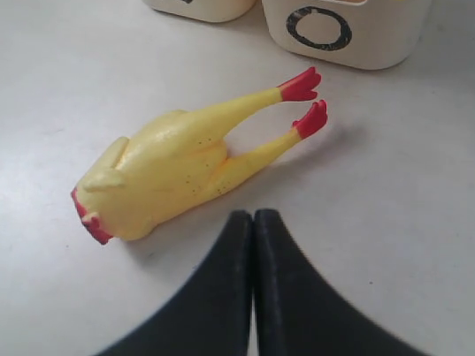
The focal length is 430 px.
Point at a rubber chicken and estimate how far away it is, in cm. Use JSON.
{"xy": [153, 175], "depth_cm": 34.5}
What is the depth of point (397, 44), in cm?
40.0
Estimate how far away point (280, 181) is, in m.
0.388
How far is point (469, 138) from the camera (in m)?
0.384
